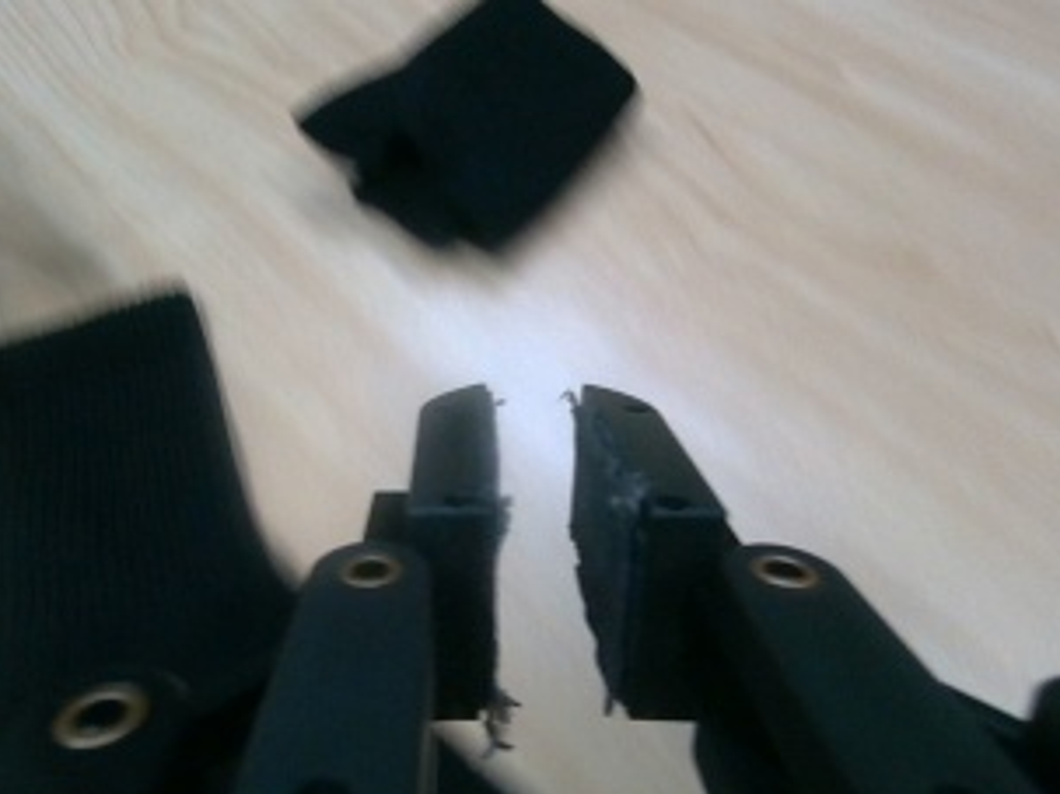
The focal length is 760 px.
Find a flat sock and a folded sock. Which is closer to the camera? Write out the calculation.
Flat sock: at (92, 508), depth ≈ 20.8 cm
Folded sock: at (477, 113), depth ≈ 24.2 cm
Comparison: 20.8 < 24.2
Closer to the camera: flat sock
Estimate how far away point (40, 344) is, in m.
0.23
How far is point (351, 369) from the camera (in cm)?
23.0
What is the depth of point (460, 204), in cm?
23.4
